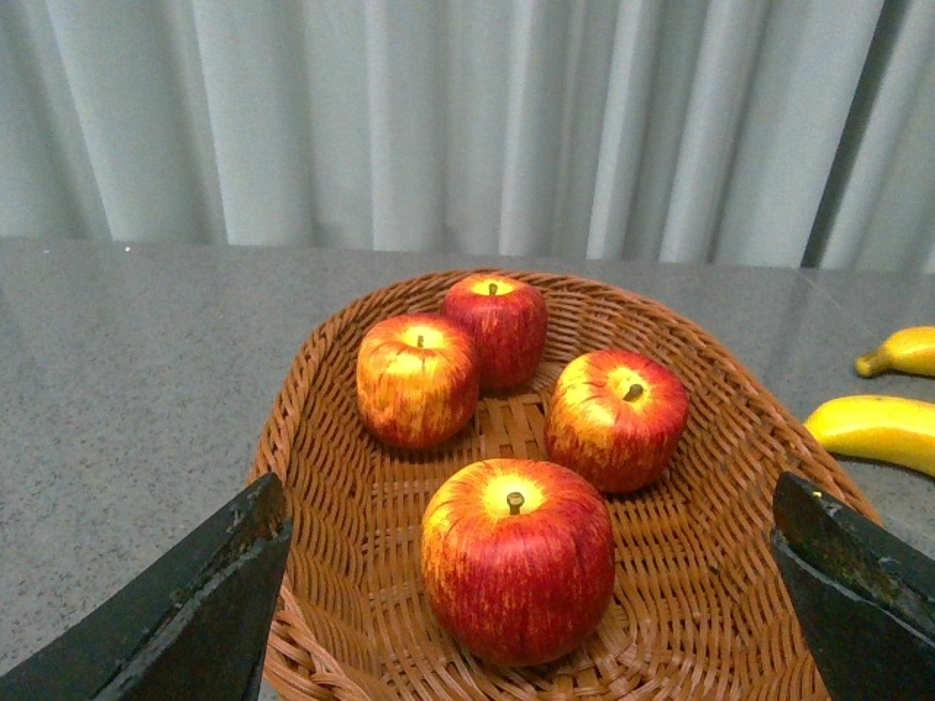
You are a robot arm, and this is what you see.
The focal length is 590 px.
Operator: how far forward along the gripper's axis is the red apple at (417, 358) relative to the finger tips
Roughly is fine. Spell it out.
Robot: eighteen centimetres
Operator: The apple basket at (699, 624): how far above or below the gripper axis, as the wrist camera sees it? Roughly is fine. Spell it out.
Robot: fourteen centimetres down
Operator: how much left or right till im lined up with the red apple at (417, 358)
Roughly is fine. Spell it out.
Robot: three centimetres left
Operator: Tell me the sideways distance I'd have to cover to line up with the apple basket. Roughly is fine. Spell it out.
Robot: nine centimetres right
